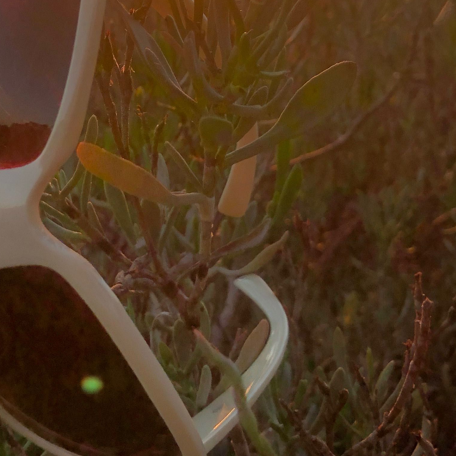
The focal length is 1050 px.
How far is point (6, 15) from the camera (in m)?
0.249
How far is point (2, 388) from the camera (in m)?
0.254
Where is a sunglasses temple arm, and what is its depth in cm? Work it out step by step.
Position in the image: (257, 370)
Opposite edges: (208, 450), (275, 296)
Apparent span = √((275 − 208)² + (450 − 296)²) = 168 px
Physical span ≈ 4.2 cm
Distance from the camera = focal length × physical span / apparent span = 1050 × 4.2 / 168 = 26.2 cm
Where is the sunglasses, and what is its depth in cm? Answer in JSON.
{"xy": [10, 152], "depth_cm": 23.8}
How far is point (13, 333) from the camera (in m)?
0.246
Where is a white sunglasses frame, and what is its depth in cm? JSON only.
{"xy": [30, 183], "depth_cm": 22.8}
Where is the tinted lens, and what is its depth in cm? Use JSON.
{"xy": [1, 37], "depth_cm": 24.8}
